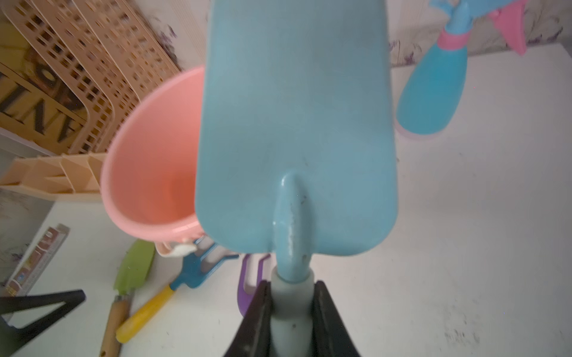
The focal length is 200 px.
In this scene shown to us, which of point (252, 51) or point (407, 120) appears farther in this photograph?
point (407, 120)

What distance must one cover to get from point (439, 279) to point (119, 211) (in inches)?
15.05

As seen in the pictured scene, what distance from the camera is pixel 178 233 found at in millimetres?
180

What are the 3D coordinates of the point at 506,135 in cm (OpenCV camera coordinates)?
(34.6, -6.2, 31.8)

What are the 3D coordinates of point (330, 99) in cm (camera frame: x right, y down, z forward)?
(1.4, -2.5, 6.8)

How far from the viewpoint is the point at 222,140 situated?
0.07 m

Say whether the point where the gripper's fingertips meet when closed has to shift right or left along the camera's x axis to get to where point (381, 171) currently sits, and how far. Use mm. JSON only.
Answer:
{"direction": "right", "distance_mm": 36}

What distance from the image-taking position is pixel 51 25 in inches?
13.76

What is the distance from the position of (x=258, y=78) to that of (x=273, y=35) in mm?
13

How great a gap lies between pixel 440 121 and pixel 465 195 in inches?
4.33

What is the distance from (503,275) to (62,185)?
811 millimetres

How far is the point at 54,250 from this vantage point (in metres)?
0.43

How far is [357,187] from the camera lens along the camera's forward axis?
0.249 feet

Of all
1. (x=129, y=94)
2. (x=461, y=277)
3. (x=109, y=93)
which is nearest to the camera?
(x=461, y=277)

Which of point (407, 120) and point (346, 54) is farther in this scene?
point (407, 120)

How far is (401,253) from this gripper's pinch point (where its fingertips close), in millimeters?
250

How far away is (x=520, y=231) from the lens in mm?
261

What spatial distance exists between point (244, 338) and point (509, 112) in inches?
19.31

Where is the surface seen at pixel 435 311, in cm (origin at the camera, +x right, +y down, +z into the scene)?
(18.2, 15.5, 24.8)

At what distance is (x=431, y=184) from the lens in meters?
0.31

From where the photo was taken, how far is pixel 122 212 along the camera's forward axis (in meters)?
0.20

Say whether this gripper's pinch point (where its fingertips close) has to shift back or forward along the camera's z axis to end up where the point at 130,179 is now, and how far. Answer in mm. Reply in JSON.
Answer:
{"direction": "forward", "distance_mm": 149}

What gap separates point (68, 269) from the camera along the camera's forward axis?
0.41 metres

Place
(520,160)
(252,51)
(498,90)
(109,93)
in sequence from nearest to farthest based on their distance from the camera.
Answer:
1. (252,51)
2. (520,160)
3. (498,90)
4. (109,93)

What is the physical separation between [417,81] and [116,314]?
1.880 feet

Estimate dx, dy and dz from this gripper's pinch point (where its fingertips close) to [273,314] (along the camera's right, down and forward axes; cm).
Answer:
(-0.6, -0.5, -2.4)

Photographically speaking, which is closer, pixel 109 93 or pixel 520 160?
pixel 520 160
